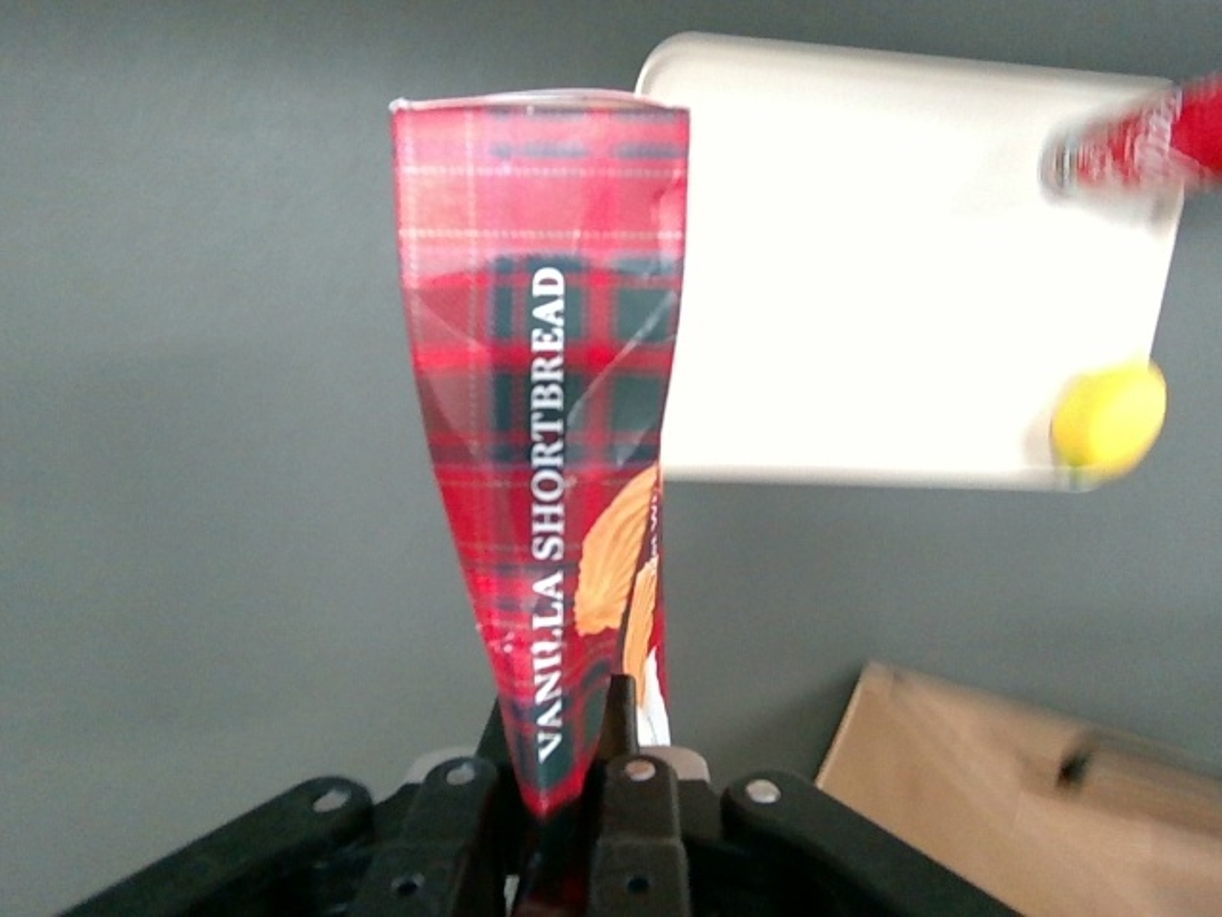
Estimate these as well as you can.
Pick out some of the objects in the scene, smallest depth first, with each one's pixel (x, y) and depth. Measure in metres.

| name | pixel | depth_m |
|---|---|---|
| yellow lemon | [1106, 421] | 0.497 |
| white tray | [883, 285] | 0.497 |

